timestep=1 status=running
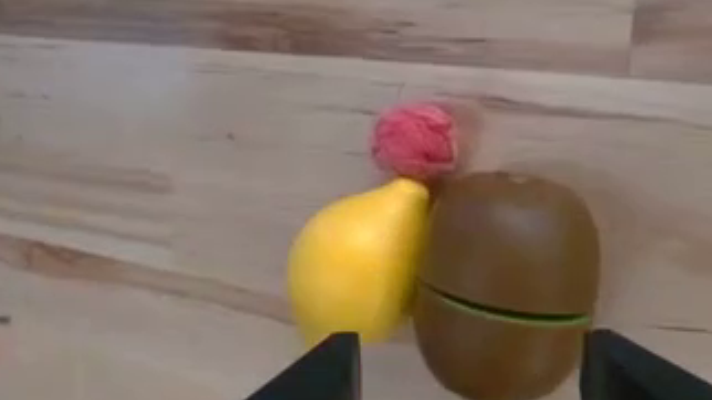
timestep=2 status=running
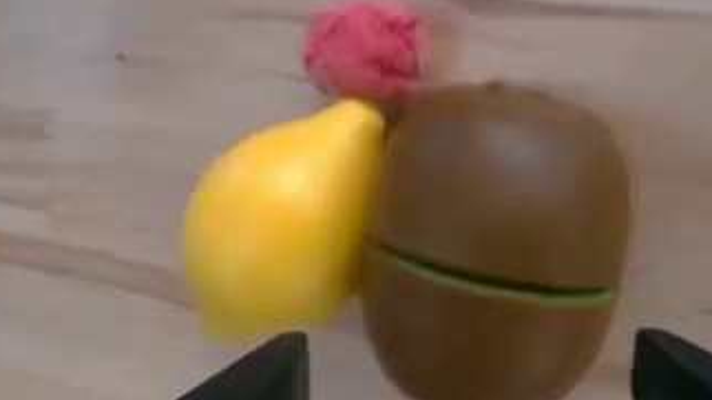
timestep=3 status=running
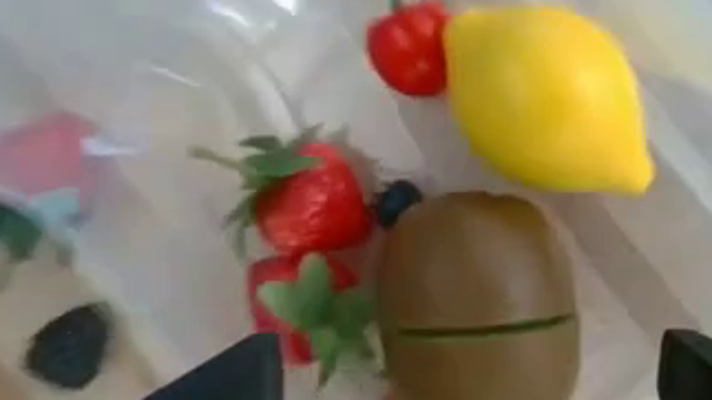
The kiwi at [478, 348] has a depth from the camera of 161 mm.
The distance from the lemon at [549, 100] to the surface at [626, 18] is 52 mm.
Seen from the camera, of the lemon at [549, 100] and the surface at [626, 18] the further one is the surface at [626, 18].
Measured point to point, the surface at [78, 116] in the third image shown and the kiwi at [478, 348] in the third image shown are 151 mm apart.
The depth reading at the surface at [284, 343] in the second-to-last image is 100 mm.
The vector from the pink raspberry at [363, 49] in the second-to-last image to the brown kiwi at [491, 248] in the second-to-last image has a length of 54 mm.
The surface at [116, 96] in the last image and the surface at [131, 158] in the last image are 20 mm apart.
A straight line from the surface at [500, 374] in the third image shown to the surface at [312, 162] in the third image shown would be 75 mm long.
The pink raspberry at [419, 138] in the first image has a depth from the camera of 213 mm.
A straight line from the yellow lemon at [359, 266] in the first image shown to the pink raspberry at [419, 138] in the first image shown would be 42 mm long.
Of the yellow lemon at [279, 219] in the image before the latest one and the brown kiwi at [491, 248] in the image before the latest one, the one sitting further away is the yellow lemon.
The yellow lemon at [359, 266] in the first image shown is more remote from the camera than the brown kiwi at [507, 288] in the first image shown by 29 mm.
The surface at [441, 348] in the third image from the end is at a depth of 195 mm.
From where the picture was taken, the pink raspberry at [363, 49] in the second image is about 152 mm away.
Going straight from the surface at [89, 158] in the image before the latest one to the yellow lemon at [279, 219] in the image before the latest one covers 92 mm.
